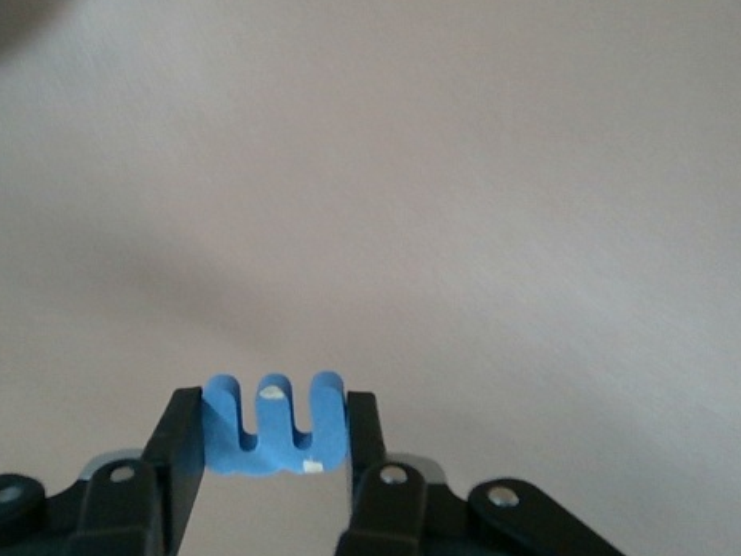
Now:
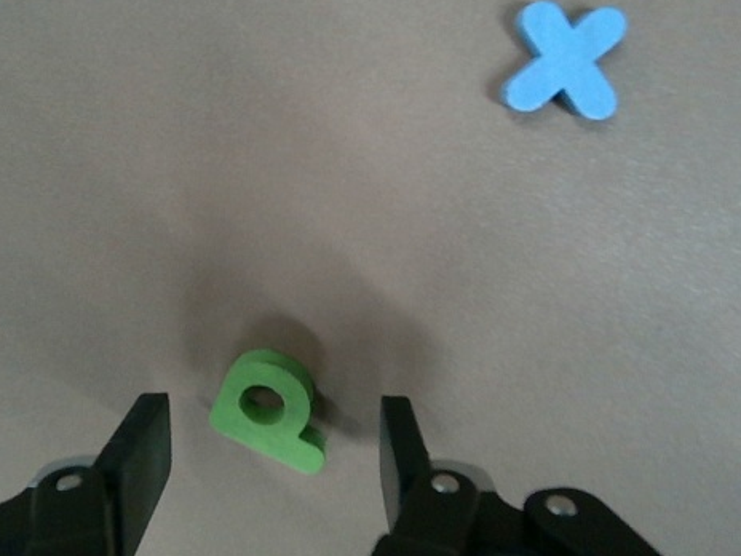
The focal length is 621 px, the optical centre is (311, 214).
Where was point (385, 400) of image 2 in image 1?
on the gripper
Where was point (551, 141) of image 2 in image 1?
out of view
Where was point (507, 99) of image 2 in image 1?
out of view
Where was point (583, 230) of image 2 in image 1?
out of view
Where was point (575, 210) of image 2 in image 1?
out of view
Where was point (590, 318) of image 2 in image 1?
out of view
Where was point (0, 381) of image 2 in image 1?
out of view
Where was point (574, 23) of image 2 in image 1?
out of view
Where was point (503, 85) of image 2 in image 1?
out of view
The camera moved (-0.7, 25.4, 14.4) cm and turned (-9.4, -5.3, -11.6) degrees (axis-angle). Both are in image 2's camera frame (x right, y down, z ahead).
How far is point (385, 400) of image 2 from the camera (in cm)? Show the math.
Match in image 1: it moves with the camera, so can't triangulate
Depth by eye ≈ 15.3 cm
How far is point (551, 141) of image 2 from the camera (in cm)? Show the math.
Match in image 1: out of view, so can't triangulate
Depth by eye ≈ 14.4 cm
